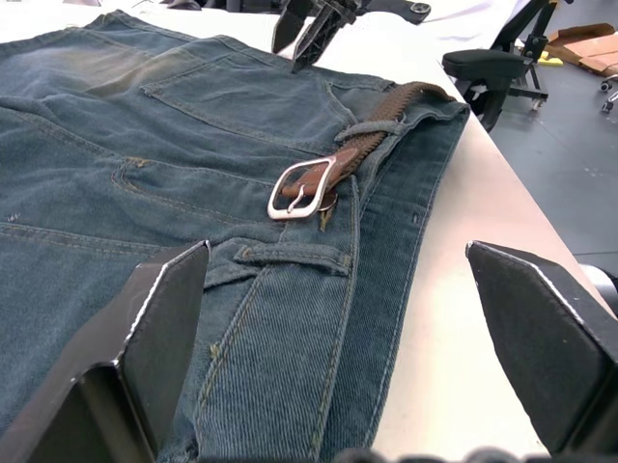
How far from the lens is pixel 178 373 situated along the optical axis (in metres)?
0.078

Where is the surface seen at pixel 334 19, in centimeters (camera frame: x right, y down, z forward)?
(2.5, -20.8, 37.1)

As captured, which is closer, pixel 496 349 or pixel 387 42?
pixel 496 349

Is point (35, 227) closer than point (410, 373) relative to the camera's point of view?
No

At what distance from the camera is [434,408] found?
15.7cm

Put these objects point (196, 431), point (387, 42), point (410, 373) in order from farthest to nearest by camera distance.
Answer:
point (387, 42), point (410, 373), point (196, 431)

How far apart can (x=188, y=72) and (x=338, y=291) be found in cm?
31.7

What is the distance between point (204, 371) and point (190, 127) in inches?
8.96

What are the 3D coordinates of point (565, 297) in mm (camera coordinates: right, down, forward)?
(46, 12, 68)

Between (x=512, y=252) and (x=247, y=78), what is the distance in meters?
0.360

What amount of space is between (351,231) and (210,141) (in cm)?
15.6

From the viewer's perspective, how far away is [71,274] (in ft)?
0.641

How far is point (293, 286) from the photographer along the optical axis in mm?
168

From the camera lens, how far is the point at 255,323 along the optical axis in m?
0.151

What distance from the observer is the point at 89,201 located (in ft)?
0.774

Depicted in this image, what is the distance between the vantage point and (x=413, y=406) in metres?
0.157

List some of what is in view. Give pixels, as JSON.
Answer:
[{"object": "office chair", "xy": [488, 72]}]

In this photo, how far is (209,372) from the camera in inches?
5.38
